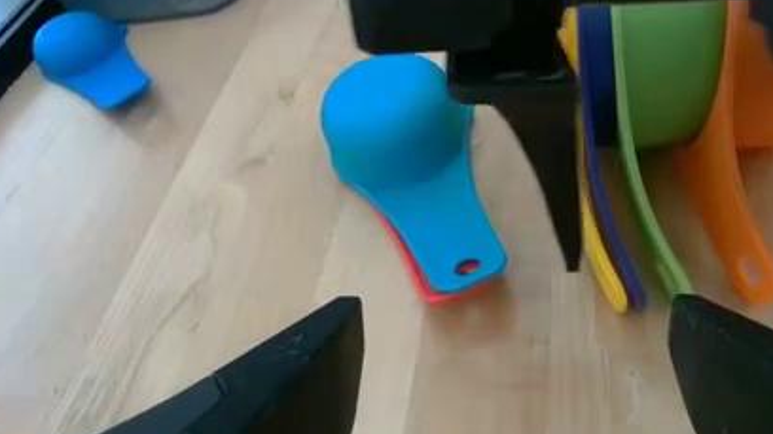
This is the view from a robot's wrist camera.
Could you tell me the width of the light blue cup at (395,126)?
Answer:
0.055 meters
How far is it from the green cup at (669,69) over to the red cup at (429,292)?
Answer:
0.113 meters
